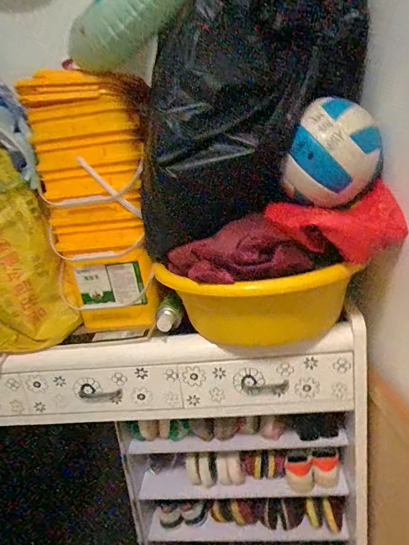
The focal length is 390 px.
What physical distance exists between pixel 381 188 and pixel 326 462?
71.7 cm

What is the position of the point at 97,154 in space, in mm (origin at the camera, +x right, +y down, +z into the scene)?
(-221, -245, 814)

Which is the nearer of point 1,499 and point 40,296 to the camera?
point 40,296

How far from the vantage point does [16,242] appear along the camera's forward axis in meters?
0.931

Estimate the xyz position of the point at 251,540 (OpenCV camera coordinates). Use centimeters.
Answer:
(13.5, 78.0, 114.3)

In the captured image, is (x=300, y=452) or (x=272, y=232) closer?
(x=272, y=232)

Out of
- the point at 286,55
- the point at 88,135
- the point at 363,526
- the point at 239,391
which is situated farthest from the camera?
the point at 363,526

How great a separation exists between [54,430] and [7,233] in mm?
501

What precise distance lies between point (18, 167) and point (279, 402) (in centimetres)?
75.9

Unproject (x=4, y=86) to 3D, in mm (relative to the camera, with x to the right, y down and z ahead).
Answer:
(-421, -393, 827)

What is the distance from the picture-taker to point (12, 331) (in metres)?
0.957

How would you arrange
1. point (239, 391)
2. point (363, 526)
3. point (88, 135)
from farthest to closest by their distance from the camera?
1. point (363, 526)
2. point (239, 391)
3. point (88, 135)

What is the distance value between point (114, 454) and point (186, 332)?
0.427 m

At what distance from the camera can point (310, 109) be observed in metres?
0.706

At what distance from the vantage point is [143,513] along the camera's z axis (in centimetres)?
111.2

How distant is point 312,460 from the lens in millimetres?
1033

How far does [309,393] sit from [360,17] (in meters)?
0.755

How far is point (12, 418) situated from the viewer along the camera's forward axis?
37.77 inches

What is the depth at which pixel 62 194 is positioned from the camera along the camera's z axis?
85.5 centimetres

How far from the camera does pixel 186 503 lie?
111.4cm

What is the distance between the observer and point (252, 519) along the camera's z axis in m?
1.109

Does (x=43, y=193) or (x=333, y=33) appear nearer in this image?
(x=333, y=33)

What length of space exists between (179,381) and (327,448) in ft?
1.479
